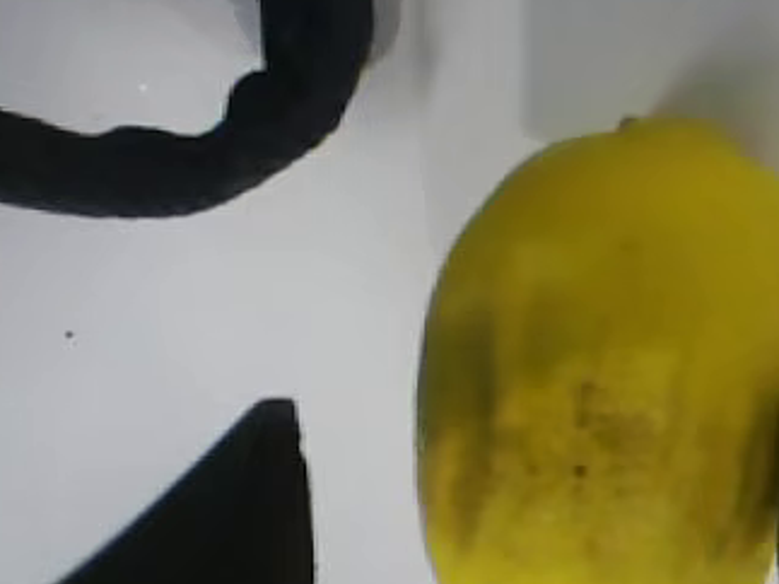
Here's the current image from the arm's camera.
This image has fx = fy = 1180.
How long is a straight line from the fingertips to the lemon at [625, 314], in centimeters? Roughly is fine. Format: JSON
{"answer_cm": 2}
